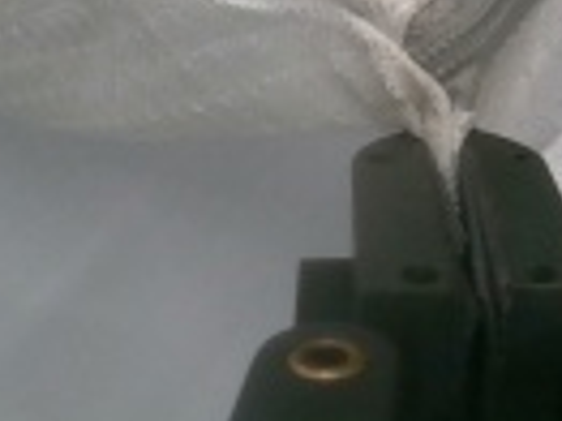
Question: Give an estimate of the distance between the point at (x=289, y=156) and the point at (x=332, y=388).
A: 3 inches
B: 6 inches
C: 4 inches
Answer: B

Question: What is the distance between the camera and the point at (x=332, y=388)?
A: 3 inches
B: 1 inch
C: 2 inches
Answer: A

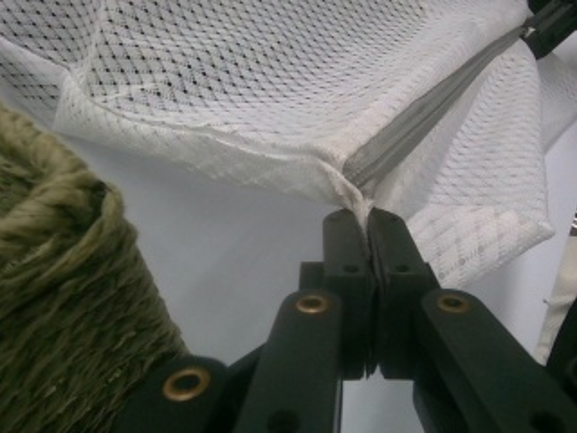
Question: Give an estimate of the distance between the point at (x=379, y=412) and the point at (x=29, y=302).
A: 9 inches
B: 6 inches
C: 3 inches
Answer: B

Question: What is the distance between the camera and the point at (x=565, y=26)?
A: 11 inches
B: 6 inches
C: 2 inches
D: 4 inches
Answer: A

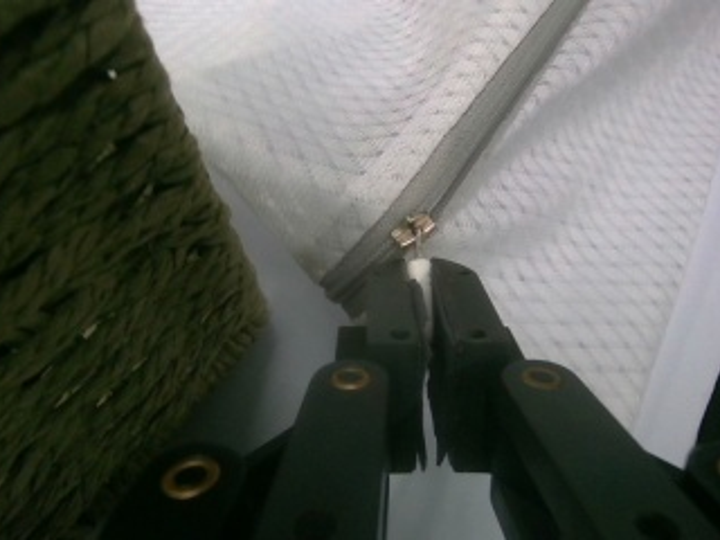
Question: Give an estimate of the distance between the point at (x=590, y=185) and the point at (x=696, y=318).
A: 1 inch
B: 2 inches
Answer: B

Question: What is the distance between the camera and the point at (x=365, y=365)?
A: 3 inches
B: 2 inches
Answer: A

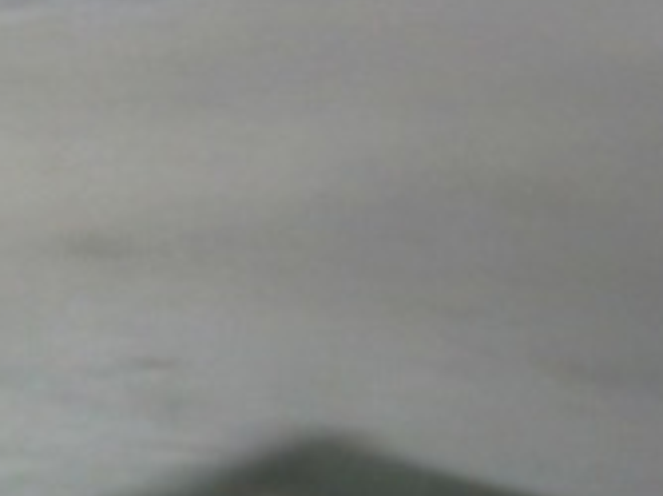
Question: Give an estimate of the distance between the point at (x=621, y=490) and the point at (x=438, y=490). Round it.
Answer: 1 inch

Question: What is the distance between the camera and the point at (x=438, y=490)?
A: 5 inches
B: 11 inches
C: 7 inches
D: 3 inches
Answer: A

